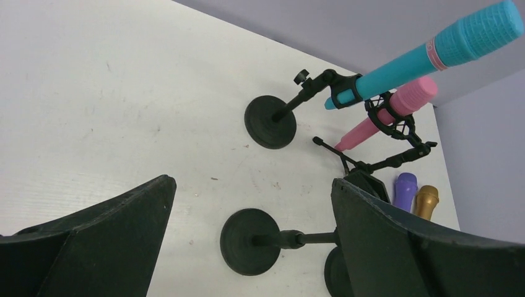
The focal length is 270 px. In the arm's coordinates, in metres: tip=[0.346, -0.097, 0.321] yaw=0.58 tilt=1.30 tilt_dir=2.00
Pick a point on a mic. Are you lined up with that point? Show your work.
Mic: at (487, 29)
Going straight down, the gripper lands at: (164, 228)
Error right in the image ≈ 0.207 m
Error up in the image ≈ 0.157 m
Image right, in the arm's axes = (cos(yaw), sin(yaw)) = (cos(0.58), sin(0.58)) = (0.836, 0.548)
Image up, in the arm's axes = (-sin(yaw), cos(yaw)) = (-0.548, 0.836)
Move = error right × image right + error up × image up = 0.207 × (0.836, 0.548) + 0.157 × (-0.548, 0.836) = (0.087, 0.245) m
Goal = tip + move = (0.346, -0.097) + (0.087, 0.245) = (0.433, 0.148) m
Distance to move = √(0.087² + 0.245²) = 0.260 m
Lined up (within 0.02 m)? 0.260 ≥ 0.02, so no
